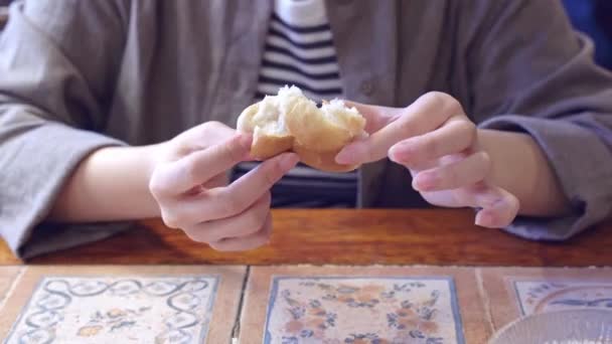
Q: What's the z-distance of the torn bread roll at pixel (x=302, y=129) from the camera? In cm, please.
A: 76.9 centimetres
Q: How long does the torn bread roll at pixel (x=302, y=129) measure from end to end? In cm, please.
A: 9.3 centimetres
